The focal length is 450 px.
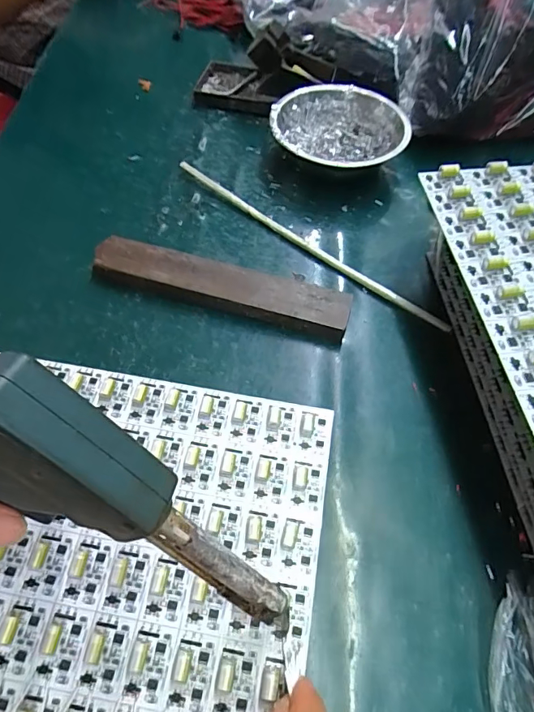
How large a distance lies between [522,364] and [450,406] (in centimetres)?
8.1

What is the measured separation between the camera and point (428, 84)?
17.43 inches

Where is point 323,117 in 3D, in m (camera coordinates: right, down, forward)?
(0.062, -0.262, 0.500)

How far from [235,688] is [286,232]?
0.337 metres

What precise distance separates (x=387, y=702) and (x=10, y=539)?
200 mm

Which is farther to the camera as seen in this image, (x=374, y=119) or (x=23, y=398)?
(x=374, y=119)

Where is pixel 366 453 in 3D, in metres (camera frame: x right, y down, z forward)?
(0.066, 0.065, 0.300)

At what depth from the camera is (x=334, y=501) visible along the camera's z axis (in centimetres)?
28.3

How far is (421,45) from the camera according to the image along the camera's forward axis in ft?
1.505

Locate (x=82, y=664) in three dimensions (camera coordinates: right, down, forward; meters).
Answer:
(-0.094, 0.157, 0.231)

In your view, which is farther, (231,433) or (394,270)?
(394,270)

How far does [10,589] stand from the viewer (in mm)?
248

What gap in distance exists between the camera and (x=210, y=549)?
19.4 cm

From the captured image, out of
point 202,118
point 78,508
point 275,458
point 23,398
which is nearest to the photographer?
point 23,398

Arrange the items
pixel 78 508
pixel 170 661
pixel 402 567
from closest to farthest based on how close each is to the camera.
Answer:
pixel 78 508, pixel 170 661, pixel 402 567

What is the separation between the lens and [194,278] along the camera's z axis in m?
0.360

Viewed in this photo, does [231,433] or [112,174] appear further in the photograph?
[112,174]

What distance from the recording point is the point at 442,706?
0.229 m

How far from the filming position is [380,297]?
0.373 m

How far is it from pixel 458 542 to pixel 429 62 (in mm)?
432

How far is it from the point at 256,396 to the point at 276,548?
0.327 feet

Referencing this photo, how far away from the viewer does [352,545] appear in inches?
10.59

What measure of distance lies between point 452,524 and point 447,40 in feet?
1.383
